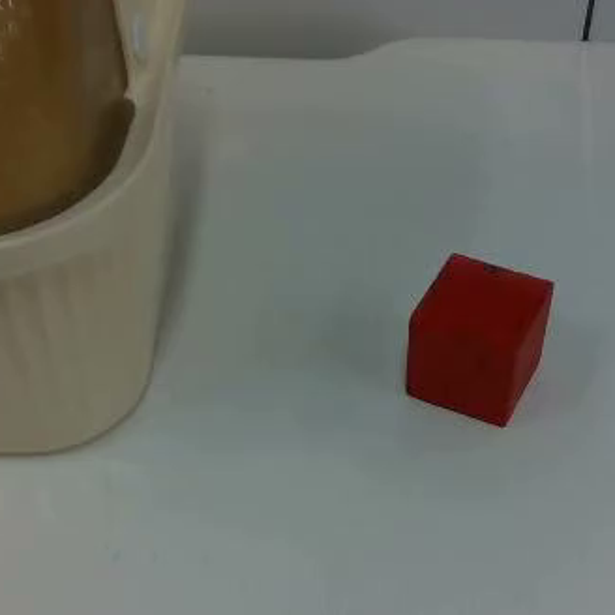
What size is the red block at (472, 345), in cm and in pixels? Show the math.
Physical size ≈ 6.8 cm
Endpoints: (453, 411), (497, 266)
Size in the image = sqrt((497 - 453)^2 + (411 - 266)^2) = 152 px
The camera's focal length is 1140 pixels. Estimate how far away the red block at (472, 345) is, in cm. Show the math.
Distance = focal length * physical size / size in the image = 1140 * 6.8 / 152 = 51.0 cm
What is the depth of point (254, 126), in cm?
67.7
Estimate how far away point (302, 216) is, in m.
0.62
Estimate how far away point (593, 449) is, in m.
0.51
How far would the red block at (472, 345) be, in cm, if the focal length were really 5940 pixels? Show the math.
Distance = focal length * physical size / size in the image = 5940 * 6.8 / 152 = 265.7 cm
